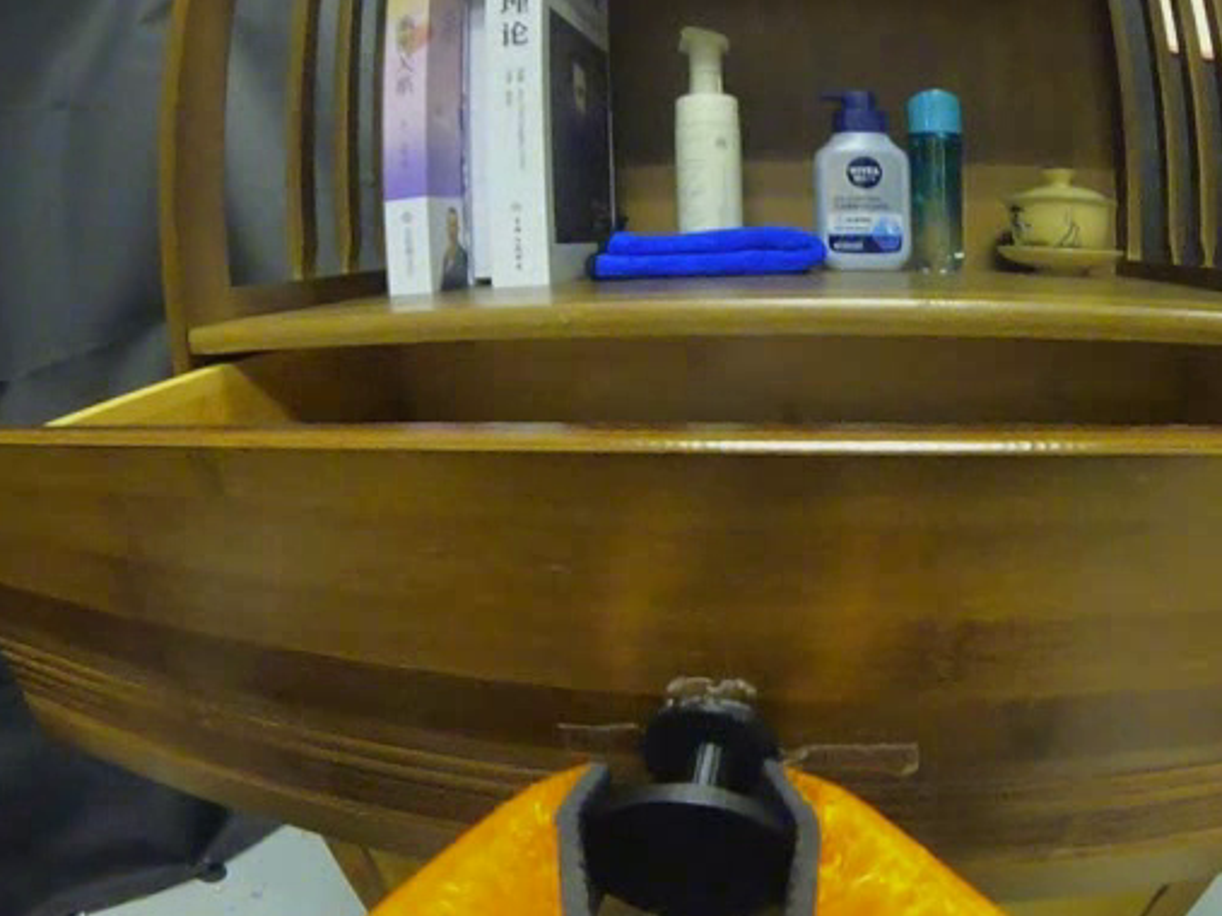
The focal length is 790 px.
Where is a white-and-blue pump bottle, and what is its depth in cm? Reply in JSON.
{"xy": [864, 184], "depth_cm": 46.0}
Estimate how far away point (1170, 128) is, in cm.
41.7
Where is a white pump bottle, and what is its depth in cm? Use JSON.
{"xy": [705, 141], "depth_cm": 47.1}
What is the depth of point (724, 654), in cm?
16.0
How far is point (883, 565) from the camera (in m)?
0.149
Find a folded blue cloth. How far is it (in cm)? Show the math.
Pixel: (705, 261)
Edges: (591, 258), (827, 249)
Span in the image = √((827 − 591)² + (258 − 249)²) = 236 px
True span ≈ 13.7 cm
Depth = focal length × true span / span in the image = 790 × 13.7 / 236 = 45.9 cm
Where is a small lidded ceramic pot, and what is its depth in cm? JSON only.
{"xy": [1061, 220], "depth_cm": 45.8}
